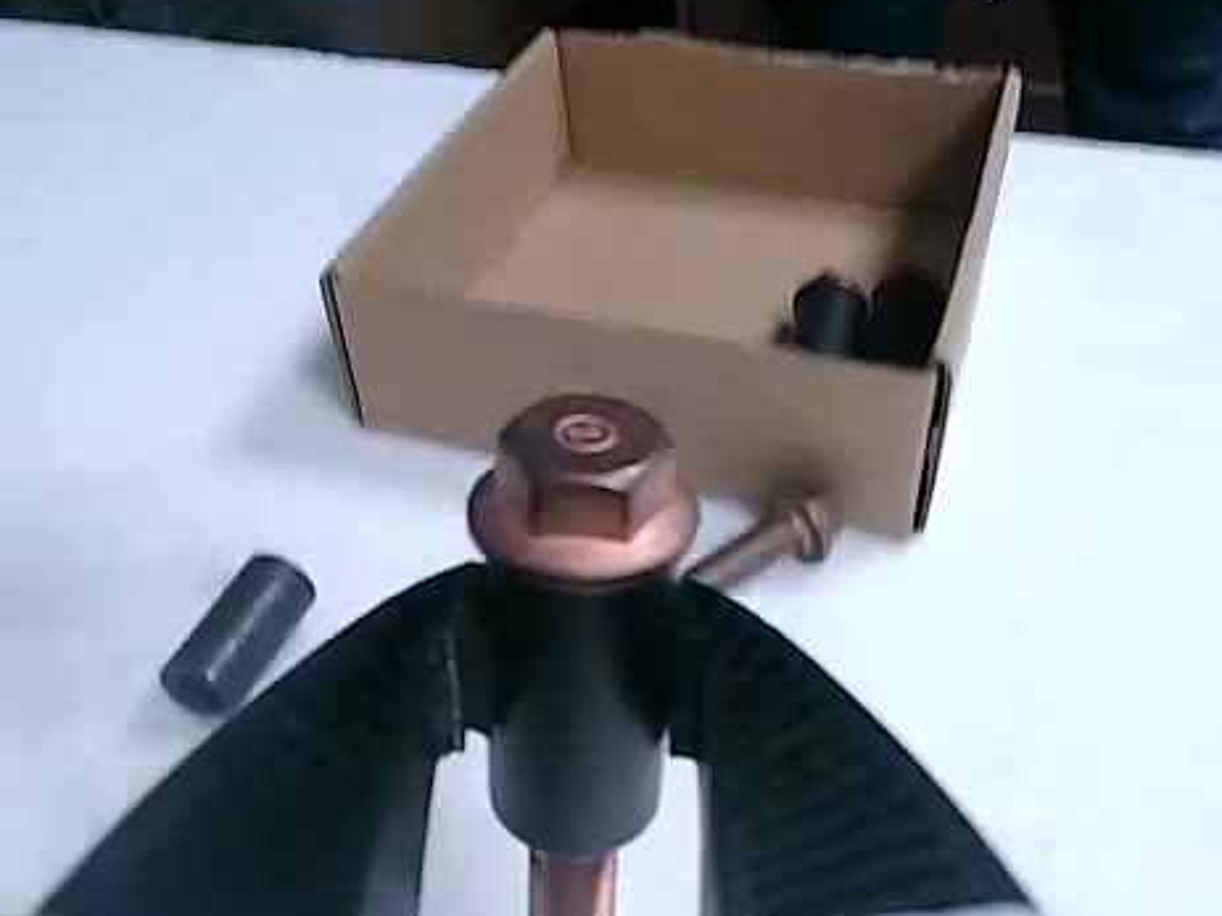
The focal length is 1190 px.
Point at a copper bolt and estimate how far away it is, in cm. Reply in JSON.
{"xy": [798, 521], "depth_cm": 26.5}
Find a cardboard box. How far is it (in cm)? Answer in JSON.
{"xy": [618, 223], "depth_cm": 39.4}
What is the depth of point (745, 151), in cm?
39.9
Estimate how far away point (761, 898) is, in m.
0.084
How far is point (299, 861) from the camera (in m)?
0.086
